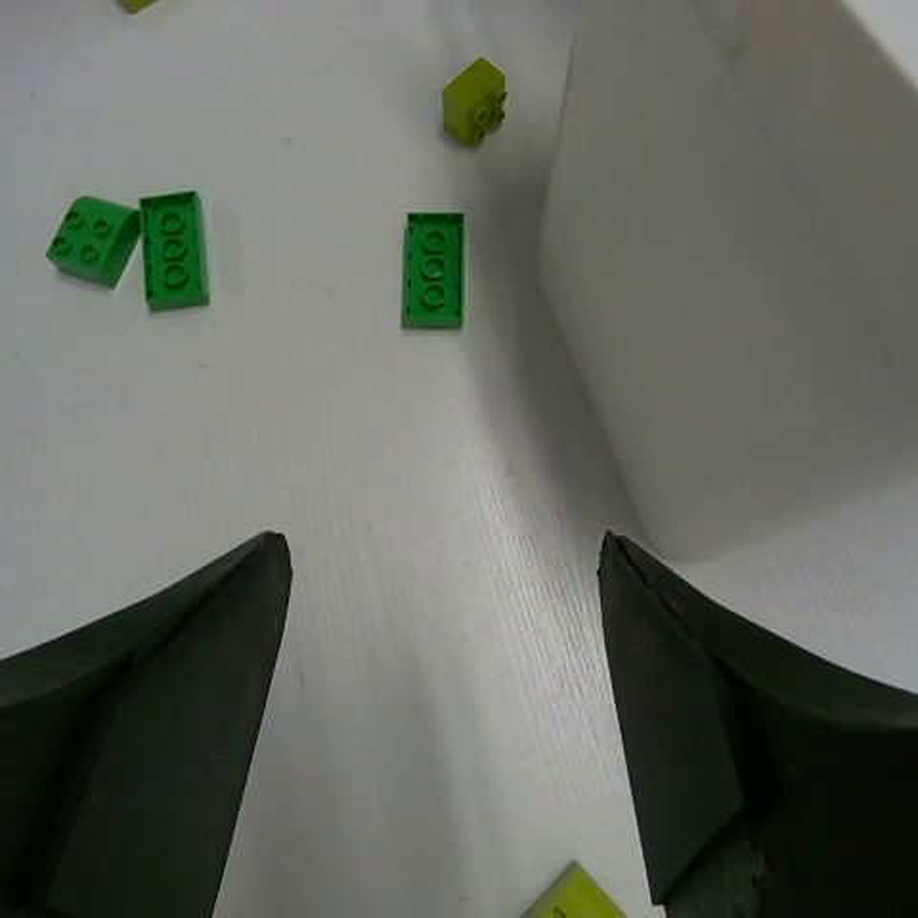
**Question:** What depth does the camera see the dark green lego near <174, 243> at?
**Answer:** 41.1 cm

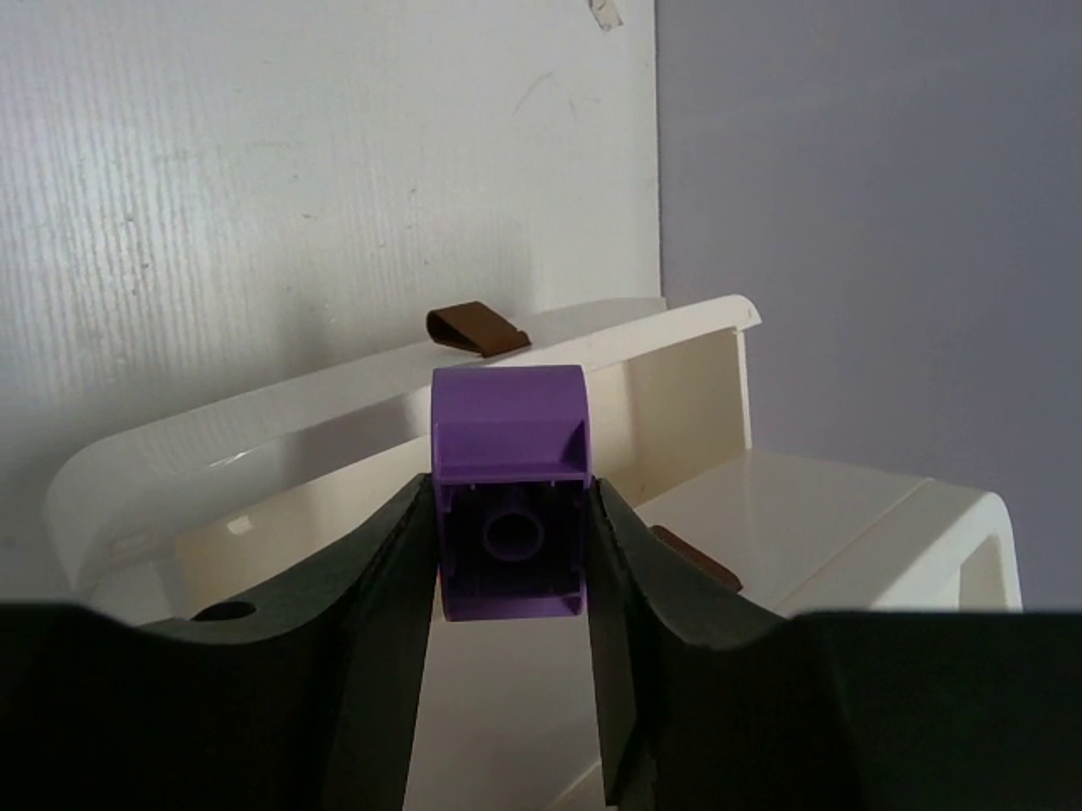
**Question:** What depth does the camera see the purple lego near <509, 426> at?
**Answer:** 13.3 cm

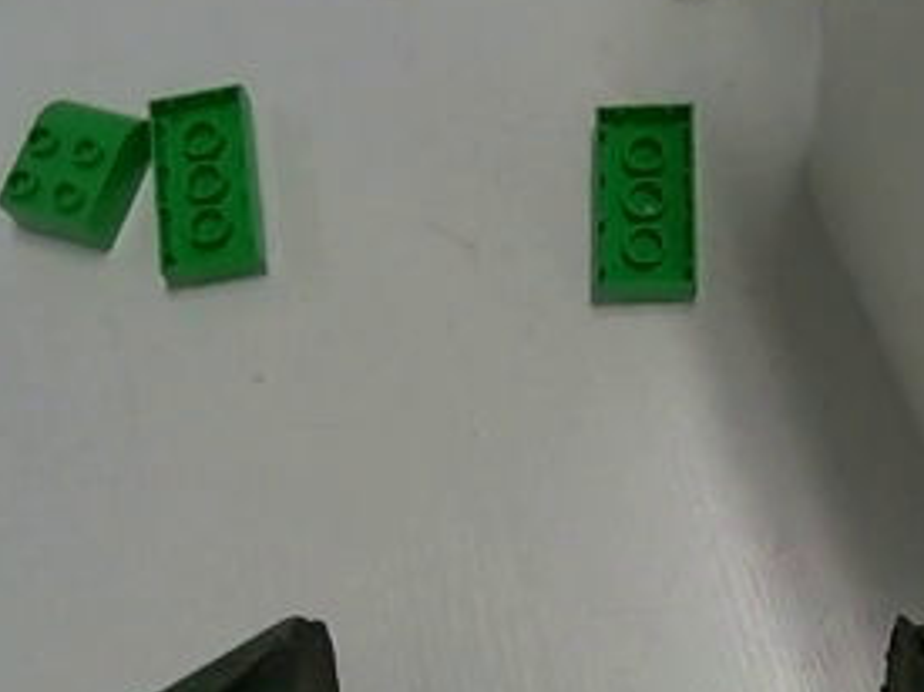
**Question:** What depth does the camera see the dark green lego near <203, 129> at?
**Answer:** 43.1 cm

